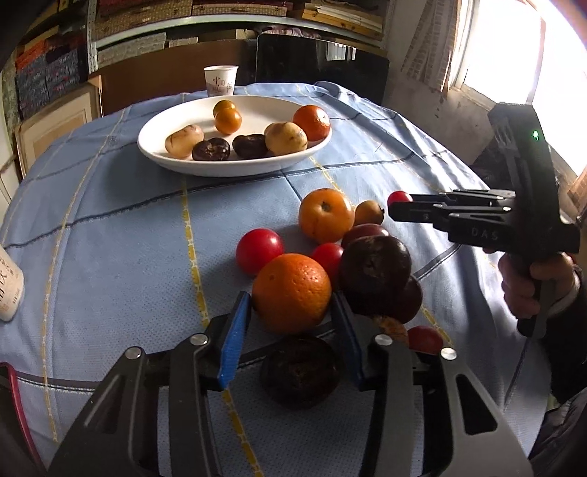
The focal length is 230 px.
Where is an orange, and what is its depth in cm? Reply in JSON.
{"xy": [292, 292], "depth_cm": 10.8}
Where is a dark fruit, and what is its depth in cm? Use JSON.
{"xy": [373, 272], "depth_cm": 11.6}
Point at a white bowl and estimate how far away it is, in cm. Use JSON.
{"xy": [164, 162], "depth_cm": 18.0}
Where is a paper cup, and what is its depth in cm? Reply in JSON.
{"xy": [220, 80], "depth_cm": 35.2}
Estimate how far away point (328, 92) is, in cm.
55.1
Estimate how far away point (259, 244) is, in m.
0.143
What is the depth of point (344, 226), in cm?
16.6
